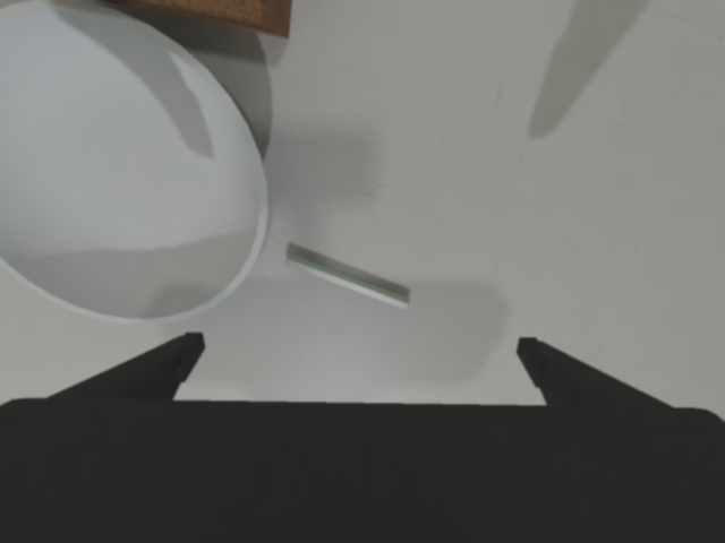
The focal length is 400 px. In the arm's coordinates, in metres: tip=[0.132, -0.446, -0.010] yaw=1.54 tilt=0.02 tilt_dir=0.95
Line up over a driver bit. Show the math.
Driver bit: at (347, 282)
Where the gripper would land: (360, 275)
Error right in the picture ~ -0.006 m
Error up in the picture ~ -0.001 m
Picture right, in the arm's axes = (cos(yaw), sin(yaw)) = (cos(1.54), sin(1.54)) = (0.031, 1.000)
Picture up, in the arm's axes = (-sin(yaw), cos(yaw)) = (-1.000, 0.031)
Move = error right * picture right + error up * picture up = -0.006 * (0.031, 1.000) + (-0.001) * (-1.000, 0.031) = (0.001, -0.006) m
Goal = tip + move = (0.132, -0.446) + (0.001, -0.006) = (0.133, -0.452) m
Distance to move = sqrt(0.001**2 + (-0.006)**2) = 0.006 m
Lined up already (within 0.02 m)? 0.006 < 0.02, so yes
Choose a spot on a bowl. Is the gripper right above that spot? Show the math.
Bowl: at (120, 167)
Where the gripper would land: (360, 275)
Error right in the picture ~ -0.098 m
Error up in the picture ~ 0.049 m
Picture right, in the arm's axes = (cos(yaw), sin(yaw)) = (cos(1.54), sin(1.54)) = (0.031, 1.000)
Picture up, in the arm's axes = (-sin(yaw), cos(yaw)) = (-1.000, 0.031)
Move = error right * picture right + error up * picture up = -0.098 * (0.031, 1.000) + 0.049 * (-1.000, 0.031) = (-0.052, -0.096) m
Goal = tip + move = (0.132, -0.446) + (-0.052, -0.096) = (0.080, -0.542) m
Distance to move = sqrt((-0.052)**2 + (-0.096)**2) = 0.109 m
Lined up (within 0.02 m)? 0.109 >= 0.02, so no
